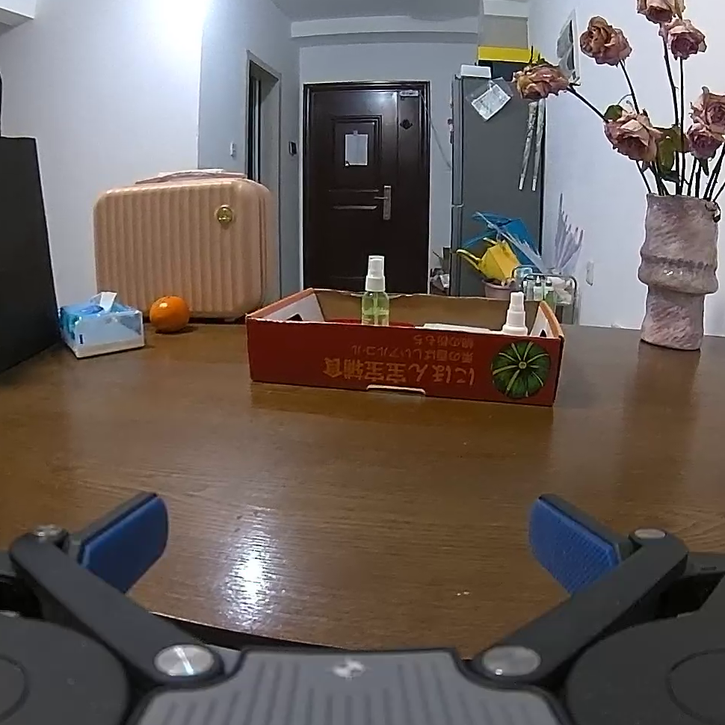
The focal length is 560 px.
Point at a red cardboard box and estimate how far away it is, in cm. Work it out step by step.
Location: (309, 338)
Edges: (247, 329), (561, 355)
Size in pixels = √((561 − 247)² + (355 − 329)²) = 315 px
Actual size ≈ 31.7 cm
Depth = focal length × actual size ÷ size in pixels = 560 × 31.7 ÷ 315 = 56.4 cm
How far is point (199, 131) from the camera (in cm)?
286.2
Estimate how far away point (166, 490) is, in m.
0.360
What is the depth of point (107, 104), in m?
2.846
